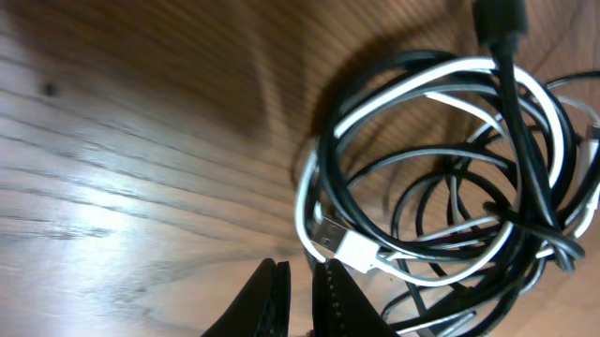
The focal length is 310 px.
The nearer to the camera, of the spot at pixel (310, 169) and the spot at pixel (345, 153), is the spot at pixel (310, 169).
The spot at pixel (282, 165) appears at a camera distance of 5.1 inches.
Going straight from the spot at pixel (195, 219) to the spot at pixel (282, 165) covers 1.6 inches.
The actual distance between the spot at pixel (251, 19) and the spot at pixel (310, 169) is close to 2.3 inches.
